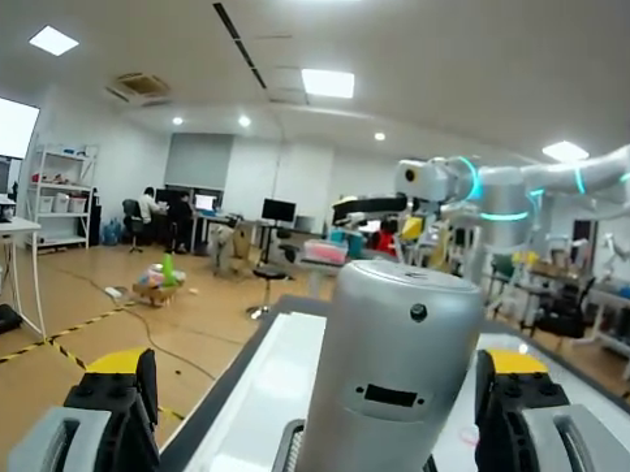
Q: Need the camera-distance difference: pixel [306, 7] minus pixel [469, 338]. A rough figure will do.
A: It's 5 feet farther away.
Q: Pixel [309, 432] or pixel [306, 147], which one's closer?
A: I'd say pixel [309, 432].
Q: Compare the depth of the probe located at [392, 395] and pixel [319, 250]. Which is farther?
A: Pixel [319, 250], by depth.
